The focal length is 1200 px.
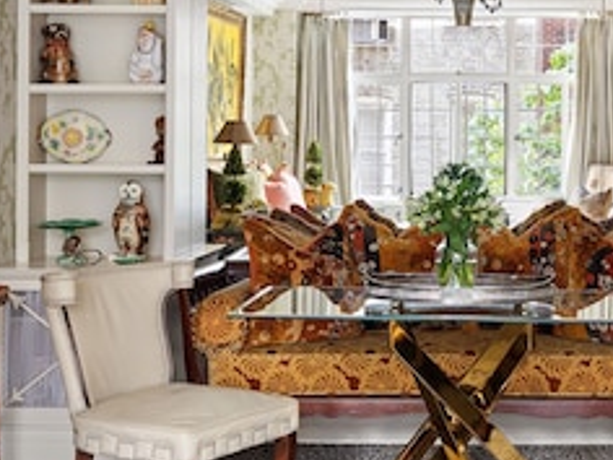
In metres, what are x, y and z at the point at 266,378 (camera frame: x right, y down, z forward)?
(-0.15, 0.57, 4.74)

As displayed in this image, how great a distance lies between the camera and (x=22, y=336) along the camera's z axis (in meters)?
4.99

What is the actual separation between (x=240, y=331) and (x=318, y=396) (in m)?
0.39

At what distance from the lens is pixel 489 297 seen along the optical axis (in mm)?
3523

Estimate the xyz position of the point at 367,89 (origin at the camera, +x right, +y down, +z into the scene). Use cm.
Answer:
(58, -134, 1142)

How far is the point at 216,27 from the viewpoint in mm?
9576

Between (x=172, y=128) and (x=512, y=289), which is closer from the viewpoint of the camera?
(x=512, y=289)

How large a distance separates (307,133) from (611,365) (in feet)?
22.8

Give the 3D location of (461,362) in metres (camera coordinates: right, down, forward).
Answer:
(0.60, 0.51, 4.63)

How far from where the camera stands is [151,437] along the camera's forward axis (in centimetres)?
355

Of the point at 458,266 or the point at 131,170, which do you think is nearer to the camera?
the point at 458,266

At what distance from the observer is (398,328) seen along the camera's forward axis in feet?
11.5

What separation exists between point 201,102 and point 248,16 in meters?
5.38

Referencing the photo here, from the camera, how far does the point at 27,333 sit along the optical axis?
4986mm

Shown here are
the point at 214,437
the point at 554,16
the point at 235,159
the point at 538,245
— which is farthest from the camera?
the point at 554,16

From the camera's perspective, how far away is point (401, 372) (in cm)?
463

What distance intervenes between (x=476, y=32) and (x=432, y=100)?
0.77 meters

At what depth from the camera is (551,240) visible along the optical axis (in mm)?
4898

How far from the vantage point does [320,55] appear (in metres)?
11.3

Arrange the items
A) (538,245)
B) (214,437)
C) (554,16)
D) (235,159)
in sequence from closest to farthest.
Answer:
1. (214,437)
2. (538,245)
3. (235,159)
4. (554,16)

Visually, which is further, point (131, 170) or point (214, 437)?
point (131, 170)

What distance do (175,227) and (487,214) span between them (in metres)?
1.85

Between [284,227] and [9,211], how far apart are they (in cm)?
120
